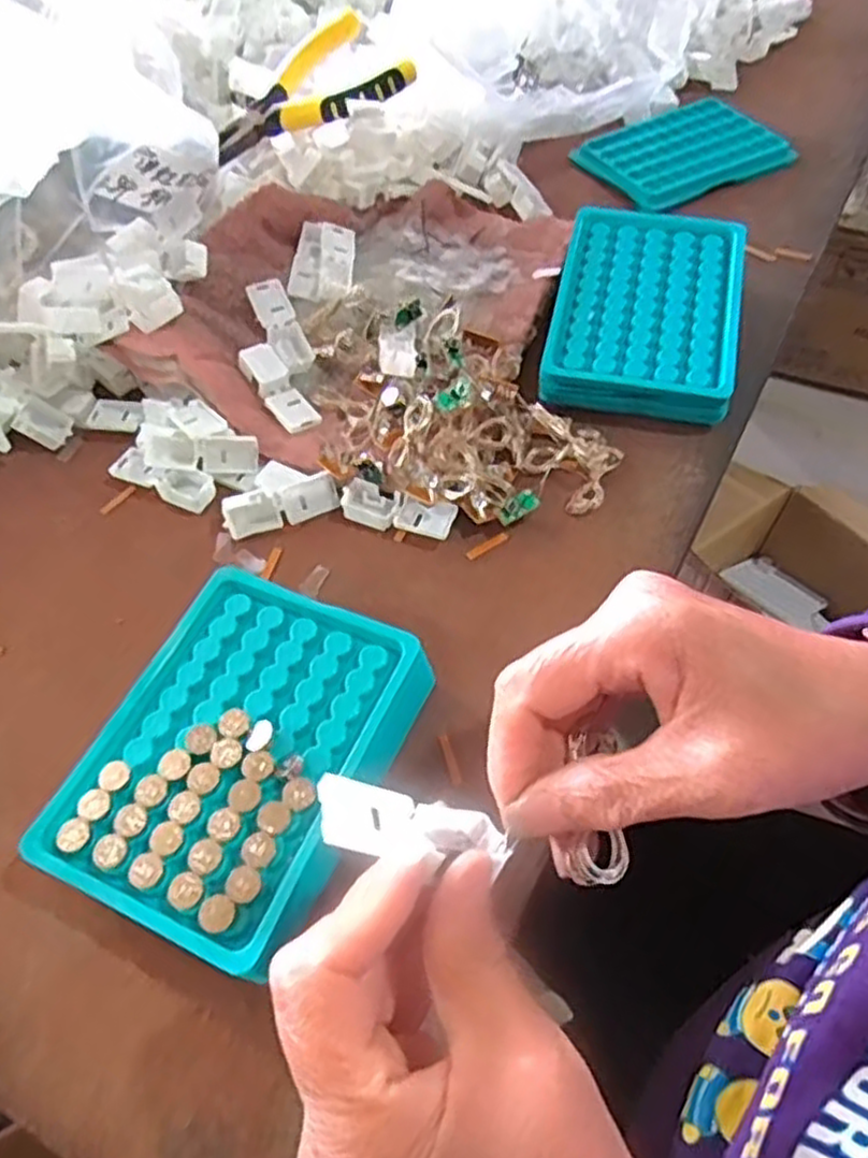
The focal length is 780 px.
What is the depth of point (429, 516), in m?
0.373
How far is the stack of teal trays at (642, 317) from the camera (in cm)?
43.2
